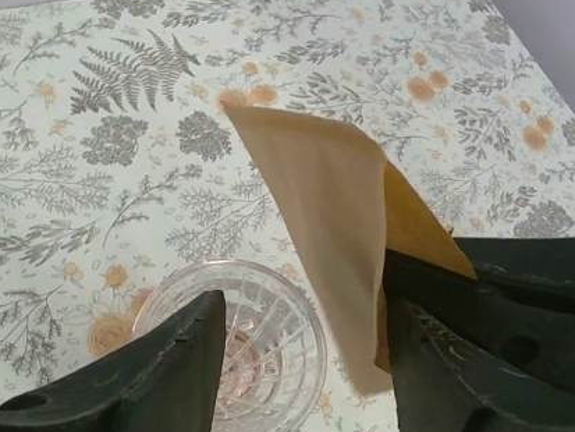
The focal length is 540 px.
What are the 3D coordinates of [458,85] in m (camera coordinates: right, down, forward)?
(0.239, -0.181, 0.751)

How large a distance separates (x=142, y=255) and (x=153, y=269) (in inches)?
0.67

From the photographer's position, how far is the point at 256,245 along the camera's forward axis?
55.3cm

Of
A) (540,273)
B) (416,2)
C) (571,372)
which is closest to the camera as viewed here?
(571,372)

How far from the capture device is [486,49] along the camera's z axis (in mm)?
807

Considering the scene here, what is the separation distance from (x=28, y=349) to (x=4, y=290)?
55 mm

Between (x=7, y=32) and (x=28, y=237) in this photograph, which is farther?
(x=7, y=32)

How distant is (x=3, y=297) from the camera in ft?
1.514

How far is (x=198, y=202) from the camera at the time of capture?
0.554 metres

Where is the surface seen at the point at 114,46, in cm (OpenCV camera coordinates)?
(-18.8, -18.5, 60.5)

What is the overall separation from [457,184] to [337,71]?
0.681 feet

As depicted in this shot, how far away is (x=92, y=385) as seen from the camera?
81mm

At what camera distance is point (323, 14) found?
2.389ft

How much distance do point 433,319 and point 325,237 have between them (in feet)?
0.127

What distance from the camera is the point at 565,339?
10.4 centimetres

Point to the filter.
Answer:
(332, 208)

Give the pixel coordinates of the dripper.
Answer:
(240, 354)

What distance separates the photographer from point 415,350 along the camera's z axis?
0.109 meters
